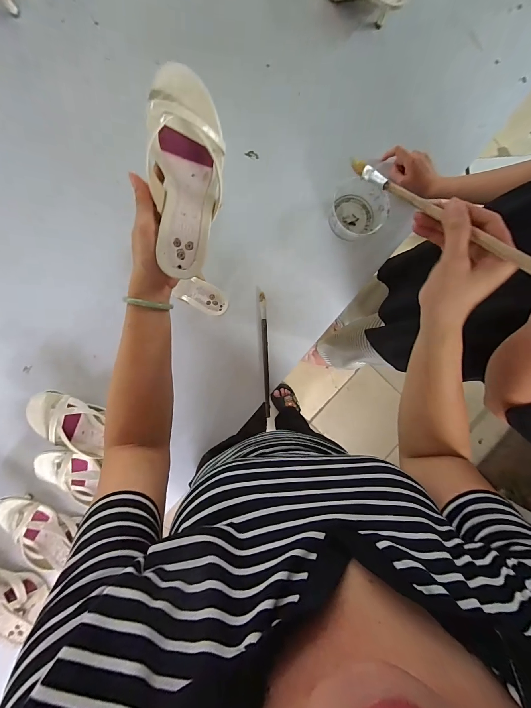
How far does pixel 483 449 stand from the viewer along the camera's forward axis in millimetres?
1500

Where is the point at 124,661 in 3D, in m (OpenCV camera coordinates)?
(-0.079, 0.173, 0.169)

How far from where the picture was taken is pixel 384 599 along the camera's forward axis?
201mm

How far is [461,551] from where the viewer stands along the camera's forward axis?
0.785ft

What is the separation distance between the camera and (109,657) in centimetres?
17.0

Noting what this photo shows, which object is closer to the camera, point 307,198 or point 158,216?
point 158,216

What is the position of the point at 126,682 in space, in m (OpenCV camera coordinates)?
(-0.075, 0.176, 0.161)

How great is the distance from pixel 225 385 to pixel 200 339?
0.114 metres

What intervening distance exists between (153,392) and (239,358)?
11.77 inches

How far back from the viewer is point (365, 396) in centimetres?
155.3

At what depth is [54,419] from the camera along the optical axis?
0.541 metres

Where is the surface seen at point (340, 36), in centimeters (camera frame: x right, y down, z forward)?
(16.1, -68.1, 64.6)

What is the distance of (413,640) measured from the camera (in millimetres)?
178

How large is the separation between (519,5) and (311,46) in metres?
0.475

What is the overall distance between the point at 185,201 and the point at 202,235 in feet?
0.141

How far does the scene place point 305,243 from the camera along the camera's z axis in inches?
27.46

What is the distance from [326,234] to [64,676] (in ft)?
2.365

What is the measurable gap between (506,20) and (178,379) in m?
1.070

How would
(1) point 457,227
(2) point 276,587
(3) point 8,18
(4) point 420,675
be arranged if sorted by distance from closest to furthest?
(4) point 420,675, (2) point 276,587, (1) point 457,227, (3) point 8,18

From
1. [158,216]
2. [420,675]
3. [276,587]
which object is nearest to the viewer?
[420,675]

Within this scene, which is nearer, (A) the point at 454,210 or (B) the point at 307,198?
(A) the point at 454,210

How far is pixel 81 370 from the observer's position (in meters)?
0.648

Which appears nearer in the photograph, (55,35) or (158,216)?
(158,216)
